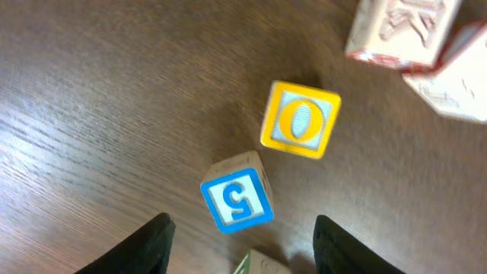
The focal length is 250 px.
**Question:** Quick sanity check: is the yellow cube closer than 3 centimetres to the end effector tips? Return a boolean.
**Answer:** false

